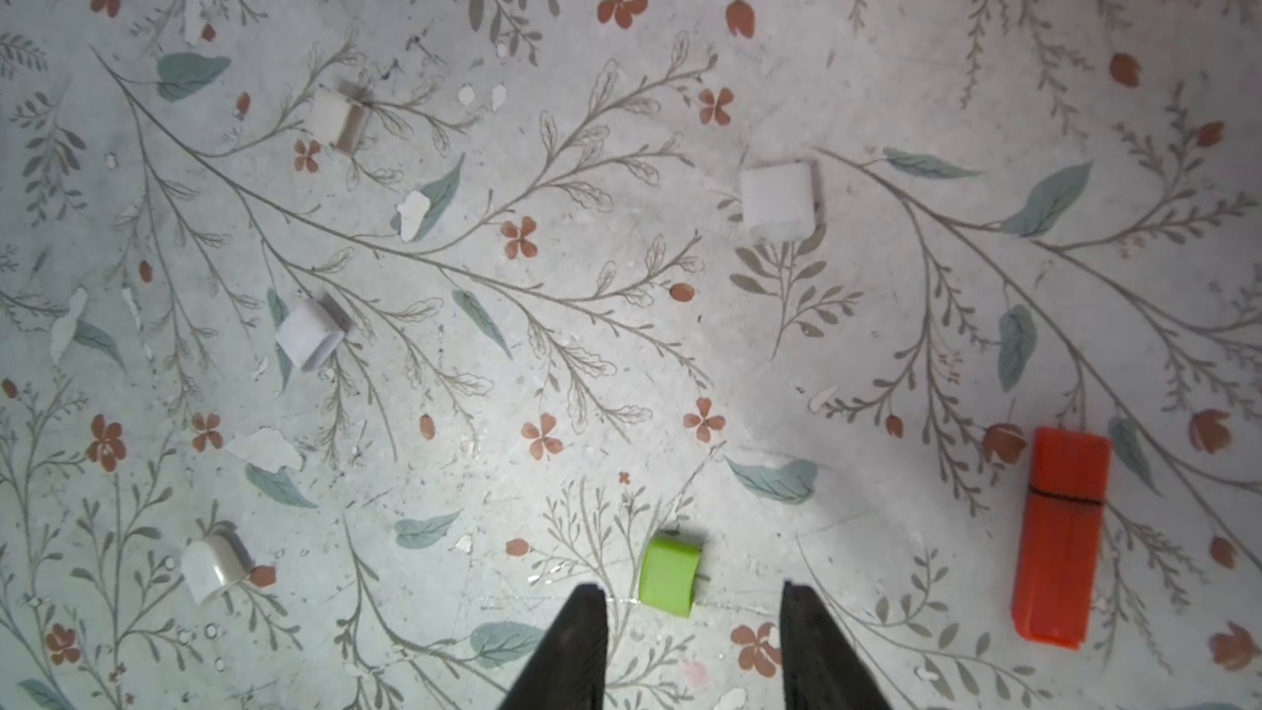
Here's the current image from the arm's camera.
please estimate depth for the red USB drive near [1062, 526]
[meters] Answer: 0.136 metres
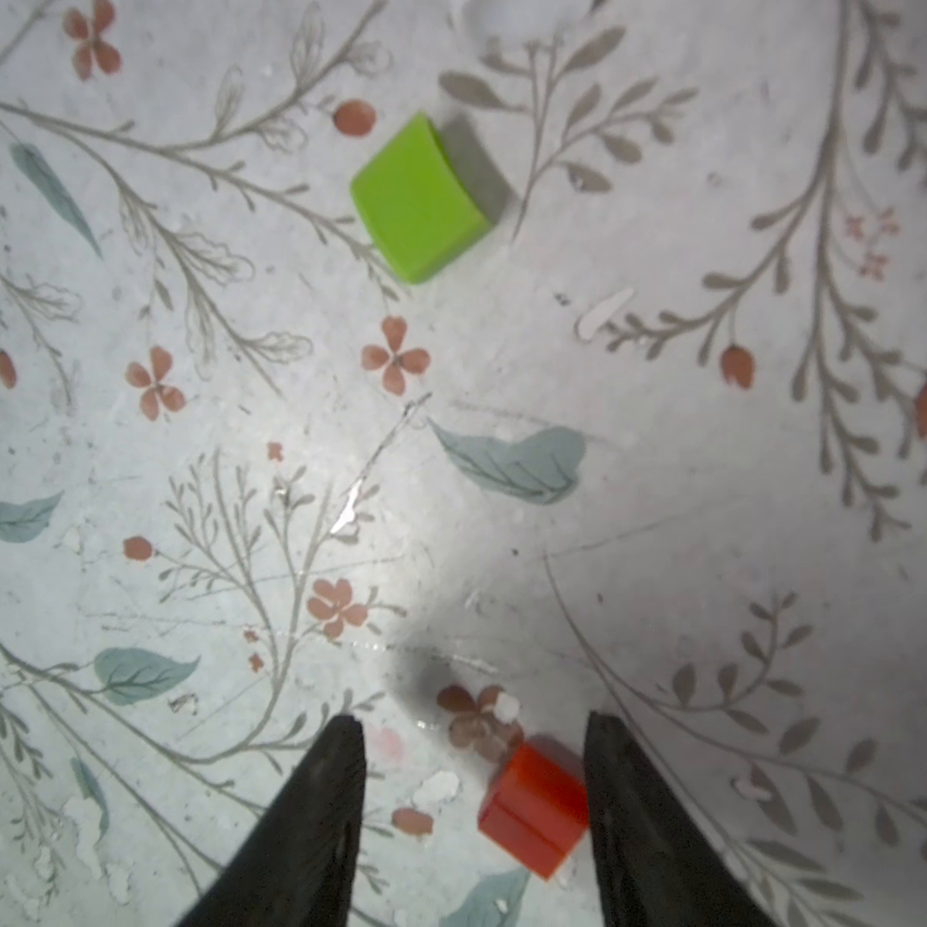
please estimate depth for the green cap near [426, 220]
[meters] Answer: 0.083 metres
